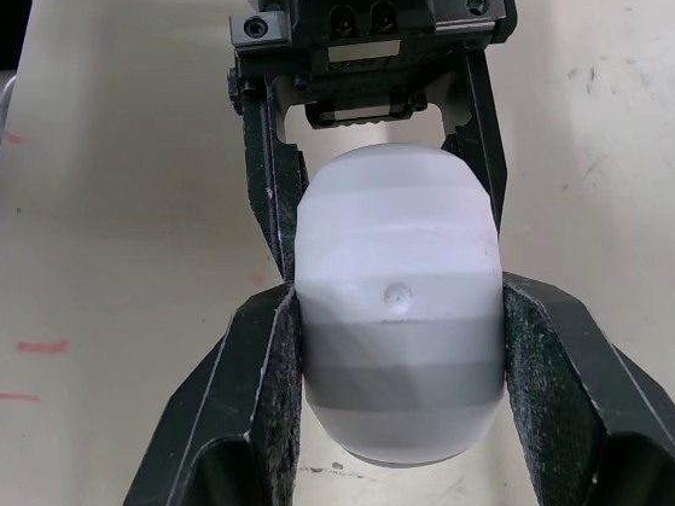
what is distance of point (597, 122) to the camera
A rough figure will do.
About 8 inches from the camera.
i need the depth for point (473, 362)
A rough figure will do.
It's roughly 3 inches from the lens.
Estimate the extra distance from the camera to point (41, 314) compared with point (477, 341). A rough figure will do.
4 inches.
Is point (344, 442) less than 2 inches away from where the picture was taken?
No.
